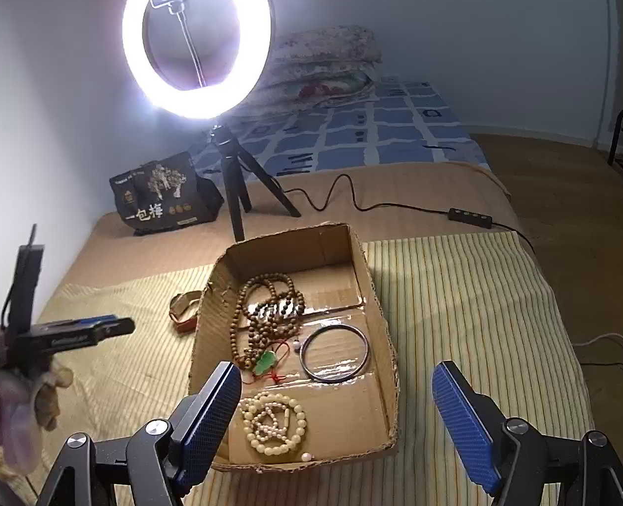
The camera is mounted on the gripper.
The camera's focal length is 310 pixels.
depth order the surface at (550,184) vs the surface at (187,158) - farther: the surface at (550,184)
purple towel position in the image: can't see any purple towel
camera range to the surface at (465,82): 48.5 inches
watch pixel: (184,307)
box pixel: (368,291)
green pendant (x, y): (265,362)
